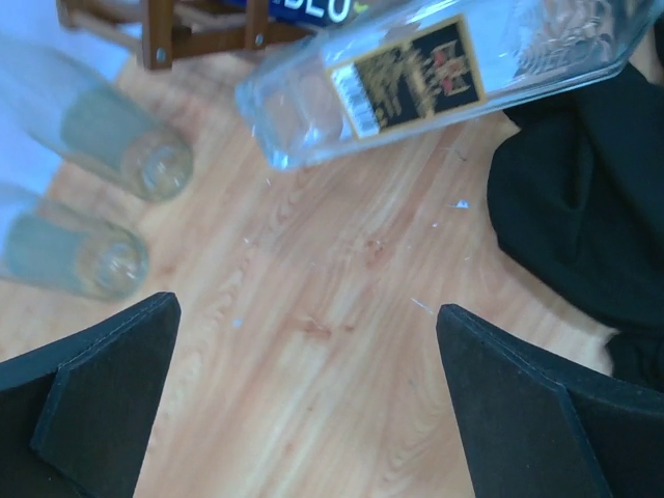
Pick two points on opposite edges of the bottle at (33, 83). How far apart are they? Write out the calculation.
Physical span: about 6.2 cm
Edge pixels: (13, 115), (56, 51)
Apparent span = sqrt((56 - 13)^2 + (115 - 51)^2) = 77 px
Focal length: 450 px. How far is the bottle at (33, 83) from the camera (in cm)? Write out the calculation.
Depth = focal length * physical span / apparent span = 450 * 6.2 / 77 = 36.2 cm
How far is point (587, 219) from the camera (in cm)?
31.5
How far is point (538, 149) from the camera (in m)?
0.341
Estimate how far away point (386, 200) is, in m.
0.411
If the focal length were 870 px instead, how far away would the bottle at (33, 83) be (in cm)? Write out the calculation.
Depth = focal length * physical span / apparent span = 870 * 6.2 / 77 = 70.1 cm
